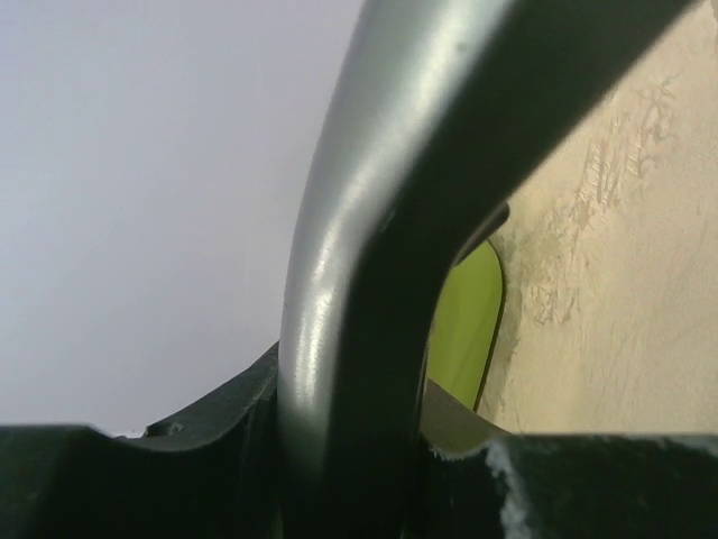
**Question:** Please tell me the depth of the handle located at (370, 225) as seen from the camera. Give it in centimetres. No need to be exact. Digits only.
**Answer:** 6

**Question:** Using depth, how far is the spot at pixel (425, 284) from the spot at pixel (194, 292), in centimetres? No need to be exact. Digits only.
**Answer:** 61

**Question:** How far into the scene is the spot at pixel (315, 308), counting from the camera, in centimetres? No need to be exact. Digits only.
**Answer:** 7

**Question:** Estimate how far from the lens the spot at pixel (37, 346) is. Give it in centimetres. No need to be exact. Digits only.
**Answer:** 59

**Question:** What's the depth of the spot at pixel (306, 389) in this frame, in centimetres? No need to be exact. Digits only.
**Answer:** 7

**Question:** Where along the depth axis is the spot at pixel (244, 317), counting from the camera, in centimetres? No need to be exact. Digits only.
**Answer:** 64

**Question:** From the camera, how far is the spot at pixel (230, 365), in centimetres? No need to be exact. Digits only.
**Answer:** 66

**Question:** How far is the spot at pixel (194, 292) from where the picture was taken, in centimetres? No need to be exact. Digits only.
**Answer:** 62

